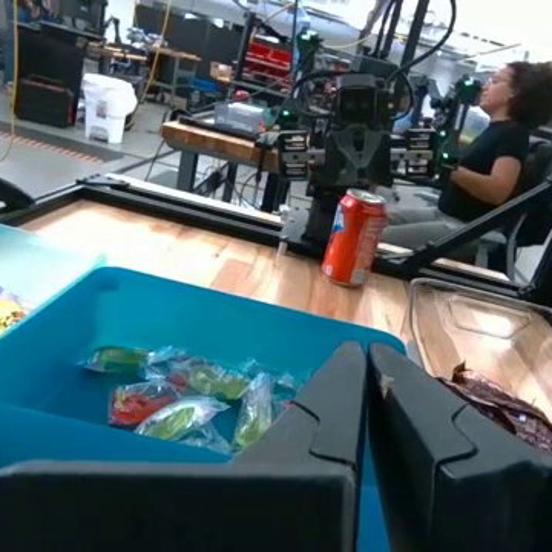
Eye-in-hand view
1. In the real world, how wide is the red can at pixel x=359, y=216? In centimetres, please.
I'd estimate 6.3 centimetres.
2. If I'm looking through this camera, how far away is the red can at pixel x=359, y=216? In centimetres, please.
The camera is 63.7 centimetres from the red can at pixel x=359, y=216.
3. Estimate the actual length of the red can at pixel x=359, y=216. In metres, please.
Maybe 0.124 metres.
